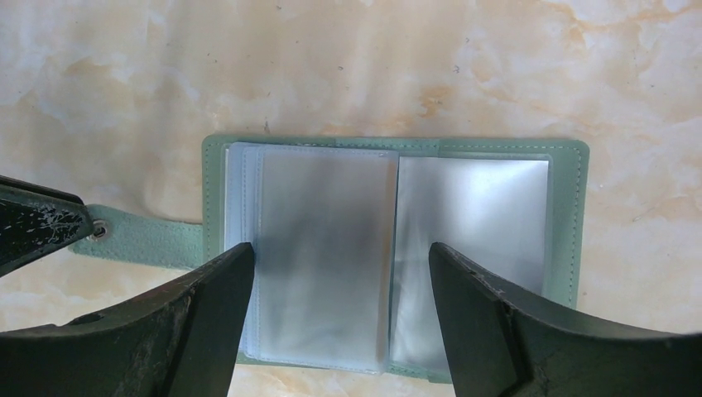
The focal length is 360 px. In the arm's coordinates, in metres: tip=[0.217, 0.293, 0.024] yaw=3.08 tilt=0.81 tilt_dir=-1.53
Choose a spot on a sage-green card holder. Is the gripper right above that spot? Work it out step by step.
Sage-green card holder: pixel (491, 192)
Where the gripper would land: (343, 247)
Offset right in the picture ≈ 0.062 m
Offset up in the picture ≈ 0.025 m
Picture right, in the arm's axes = (cos(yaw), sin(yaw)) = (cos(3.08), sin(3.08)) = (-0.998, 0.062)
Picture up, in the arm's axes = (-sin(yaw), cos(yaw)) = (-0.062, -0.998)
Move = offset right * picture right + offset up * picture up = 0.062 * (-0.998, 0.062) + 0.025 * (-0.062, -0.998) = (-0.063, -0.021) m
Target = tip + move = (0.217, 0.293) + (-0.063, -0.021) = (0.154, 0.272) m
Distance to move = sqrt((-0.063)^2 + (-0.021)^2) = 0.066 m
Lined up (within 0.02 m)? 0.066 >= 0.02, so no
